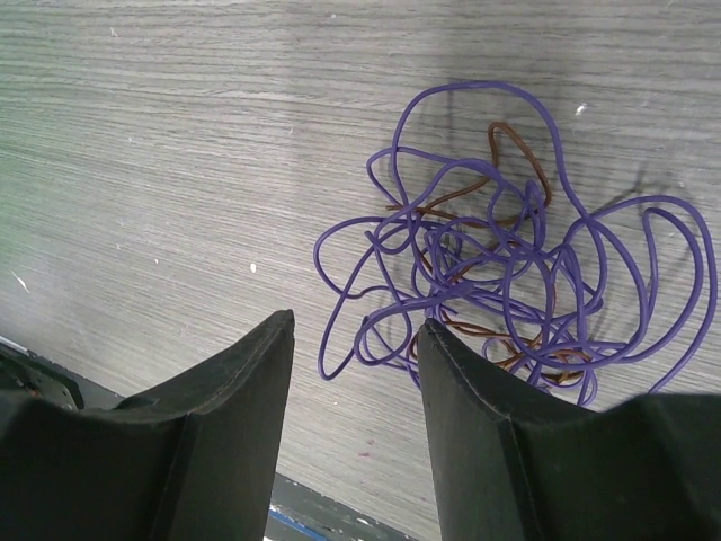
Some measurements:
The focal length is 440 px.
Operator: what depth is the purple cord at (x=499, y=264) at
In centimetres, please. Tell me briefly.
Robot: The depth is 17.7 centimeters.
